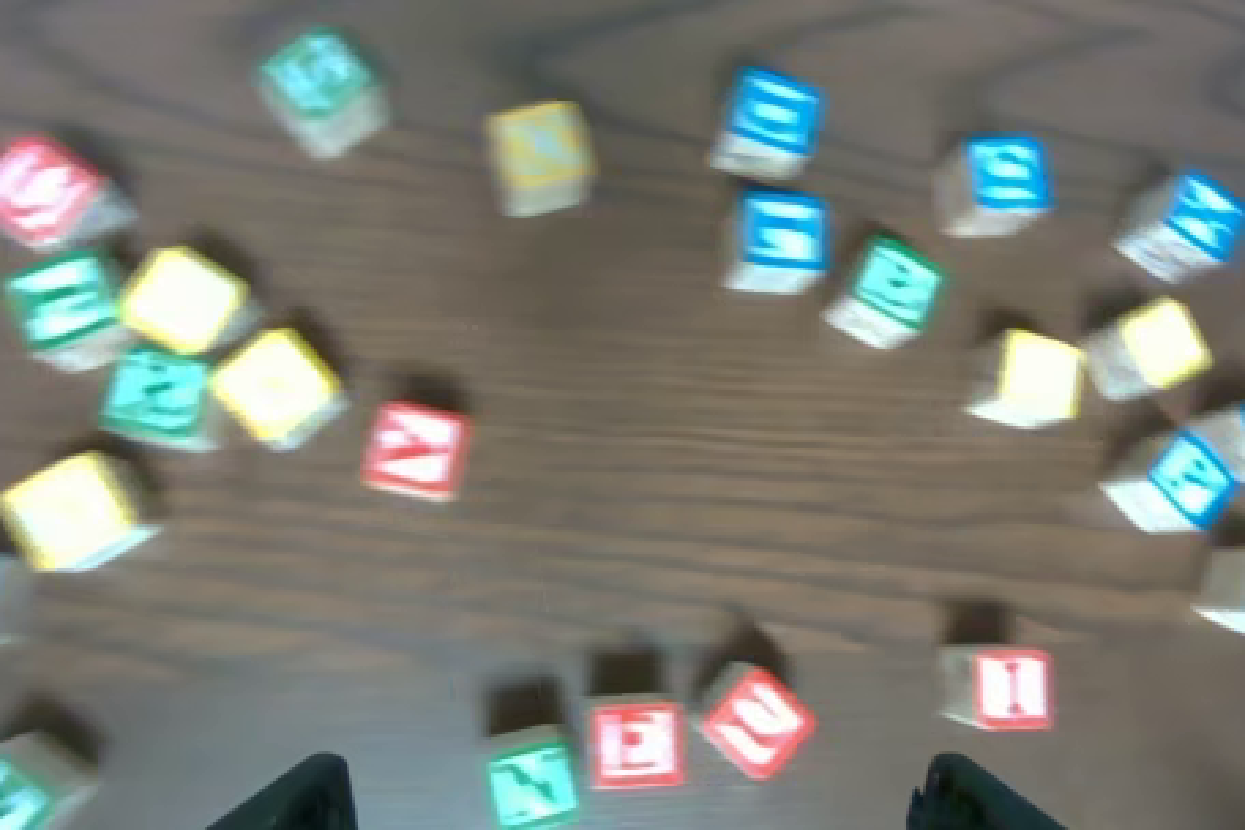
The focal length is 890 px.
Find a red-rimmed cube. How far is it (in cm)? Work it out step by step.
Position in the image: (760, 722)
Edge pixels: (722, 752), (785, 688)
Span in pixels = √((785 − 722)² + (752 − 688)²) = 90 px
Actual span ≈ 3.3 cm
Distance from the camera = focal length × actual span / span in pixels = 890 × 3.3 / 90 = 32.6 cm
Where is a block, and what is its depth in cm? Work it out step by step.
Position in the image: (765, 148)
Edge pixels: (724, 112), (814, 144)
Span in pixels = √((814 − 724)² + (144 − 112)²) = 96 px
Actual span ≈ 3.8 cm
Distance from the camera = focal length × actual span / span in pixels = 890 × 3.8 / 96 = 35.2 cm
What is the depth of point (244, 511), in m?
0.334
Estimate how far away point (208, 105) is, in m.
0.346
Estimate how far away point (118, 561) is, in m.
0.324
